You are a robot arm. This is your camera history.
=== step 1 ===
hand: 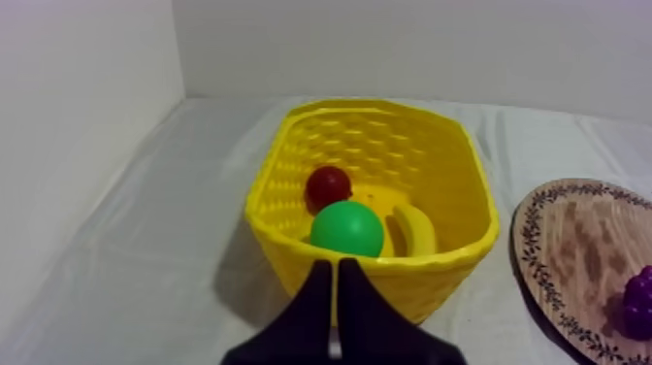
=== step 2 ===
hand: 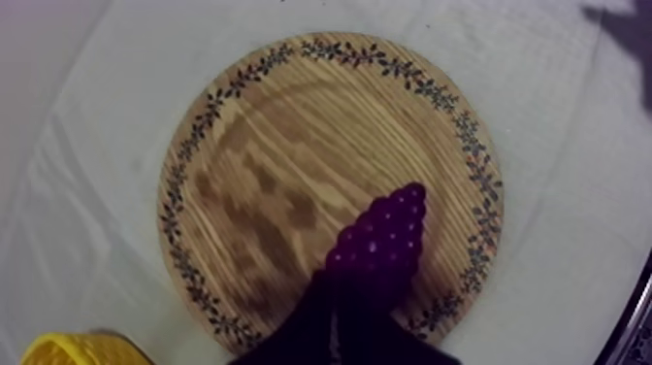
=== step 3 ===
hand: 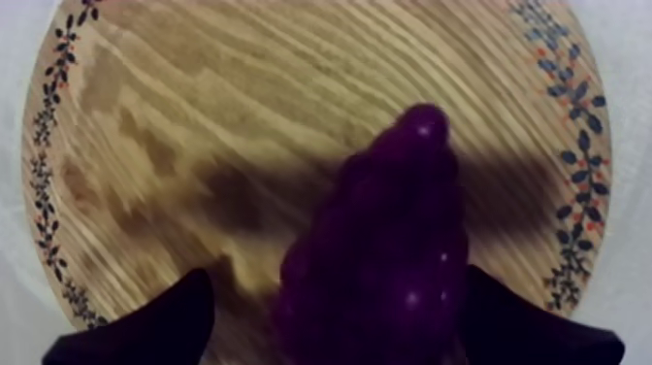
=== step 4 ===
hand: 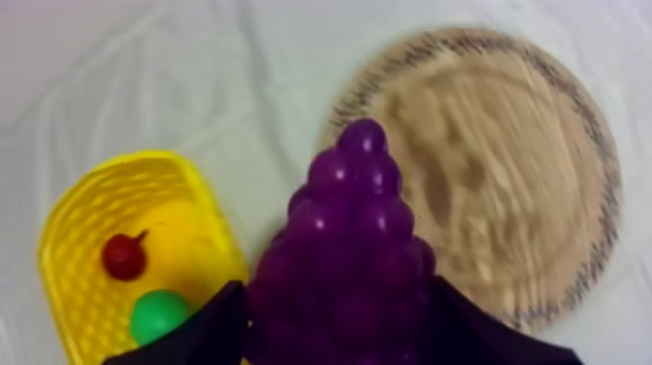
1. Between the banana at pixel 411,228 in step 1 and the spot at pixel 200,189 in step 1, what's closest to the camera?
the banana at pixel 411,228 in step 1
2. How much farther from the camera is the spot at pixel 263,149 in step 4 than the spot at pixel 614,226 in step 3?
22.6 cm
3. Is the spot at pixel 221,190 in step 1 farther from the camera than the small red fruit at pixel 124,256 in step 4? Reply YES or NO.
YES
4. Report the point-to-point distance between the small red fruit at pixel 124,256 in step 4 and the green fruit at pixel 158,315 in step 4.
7.1 cm
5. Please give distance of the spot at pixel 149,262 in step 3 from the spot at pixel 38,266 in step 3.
11.0 cm
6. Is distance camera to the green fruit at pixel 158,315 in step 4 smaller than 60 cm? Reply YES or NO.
YES
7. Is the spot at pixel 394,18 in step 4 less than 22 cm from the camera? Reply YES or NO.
NO
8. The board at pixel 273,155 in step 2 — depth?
35.7 cm
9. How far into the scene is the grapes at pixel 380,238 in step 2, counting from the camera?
32.0 cm
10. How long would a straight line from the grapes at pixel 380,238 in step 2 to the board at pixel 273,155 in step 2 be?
12.8 cm
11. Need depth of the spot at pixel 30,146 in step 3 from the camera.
19.0 cm
